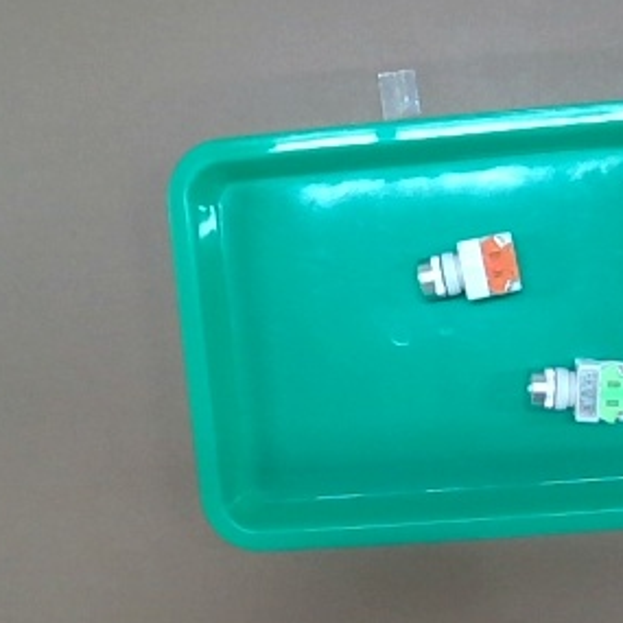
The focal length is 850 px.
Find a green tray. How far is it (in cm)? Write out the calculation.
Pixel: (366, 414)
Endpoints: (432, 119), (462, 538)
Size in pixels = √((462 - 432)² + (538 - 119)²) = 420 px
Physical size ≈ 26.8 cm
Distance from the camera = focal length × physical size / size in pixels = 850 × 26.8 / 420 = 54.2 cm
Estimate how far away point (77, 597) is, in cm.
60.5
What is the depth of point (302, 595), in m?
0.59
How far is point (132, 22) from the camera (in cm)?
54.9
